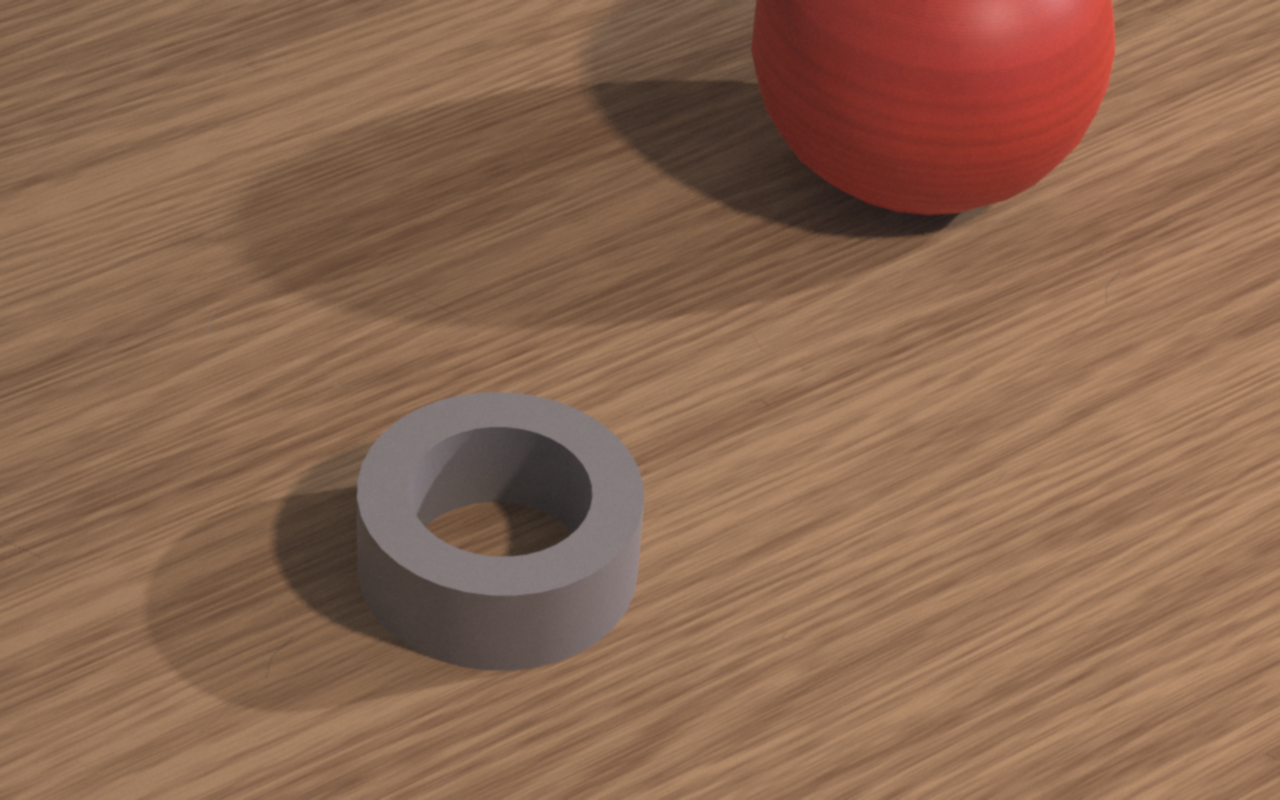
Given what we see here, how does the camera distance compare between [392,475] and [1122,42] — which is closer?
[392,475]

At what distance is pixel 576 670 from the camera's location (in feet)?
1.759

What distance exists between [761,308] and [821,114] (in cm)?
4.0

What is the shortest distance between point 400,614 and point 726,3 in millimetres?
201

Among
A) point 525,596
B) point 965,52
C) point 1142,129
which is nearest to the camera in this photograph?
point 525,596

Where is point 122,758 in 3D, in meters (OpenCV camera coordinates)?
(-0.086, 0.060, 0.516)

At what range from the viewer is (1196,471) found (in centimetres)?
58.2

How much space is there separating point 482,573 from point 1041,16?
6.25 inches

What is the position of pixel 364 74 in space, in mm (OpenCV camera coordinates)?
(-58, -69, 654)

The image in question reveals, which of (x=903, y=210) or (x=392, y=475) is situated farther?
(x=903, y=210)

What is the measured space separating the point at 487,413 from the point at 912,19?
113 millimetres

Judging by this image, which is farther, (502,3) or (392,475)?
(502,3)

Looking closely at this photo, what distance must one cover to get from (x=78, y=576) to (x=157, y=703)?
33mm

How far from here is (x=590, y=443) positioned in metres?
0.550

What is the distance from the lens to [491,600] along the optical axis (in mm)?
523

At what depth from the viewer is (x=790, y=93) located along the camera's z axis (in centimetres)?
60.4

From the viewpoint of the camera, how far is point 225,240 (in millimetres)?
613

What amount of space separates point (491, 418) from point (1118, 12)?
209mm

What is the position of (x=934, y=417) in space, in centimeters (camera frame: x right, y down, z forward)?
(5.6, 0.3, 58.8)

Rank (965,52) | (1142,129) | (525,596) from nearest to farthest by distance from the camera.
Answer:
1. (525,596)
2. (965,52)
3. (1142,129)

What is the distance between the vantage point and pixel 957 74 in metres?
0.586

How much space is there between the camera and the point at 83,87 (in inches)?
25.41

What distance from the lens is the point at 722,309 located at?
0.607 m
